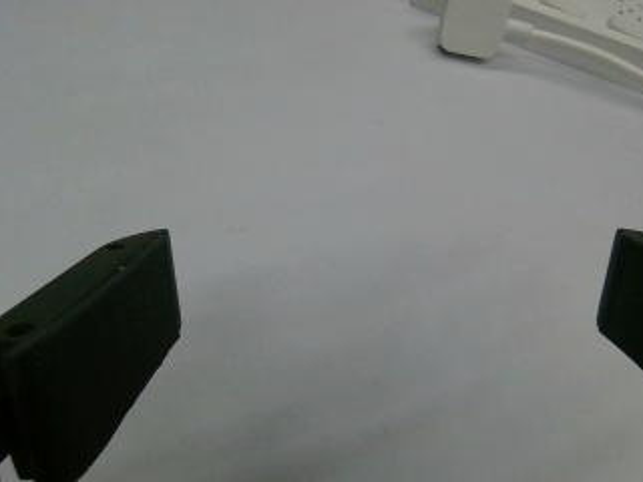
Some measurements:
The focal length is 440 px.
Q1. Give me the range from the camera to the point at 613,298. No need to be exact.
A1. 9cm

Q2. Where along the depth axis is the point at 585,250, counting from the camera? No need to be exact.
A2. 17cm

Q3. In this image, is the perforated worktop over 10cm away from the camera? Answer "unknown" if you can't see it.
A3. unknown

Q4. Locate a plug and estimate the distance from the camera (cm). Answer "unknown" if you can't see it.
A4. 475,31, 24cm

